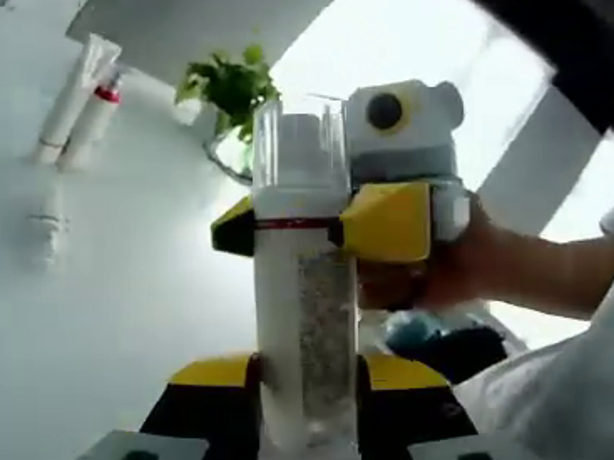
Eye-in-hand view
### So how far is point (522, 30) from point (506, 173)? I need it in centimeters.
124.7 cm

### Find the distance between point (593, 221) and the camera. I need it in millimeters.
2202 mm

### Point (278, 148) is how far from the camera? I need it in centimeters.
9.7 cm

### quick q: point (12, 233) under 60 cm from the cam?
yep

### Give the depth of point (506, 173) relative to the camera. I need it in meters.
2.321 m

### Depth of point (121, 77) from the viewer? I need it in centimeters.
39.3 cm

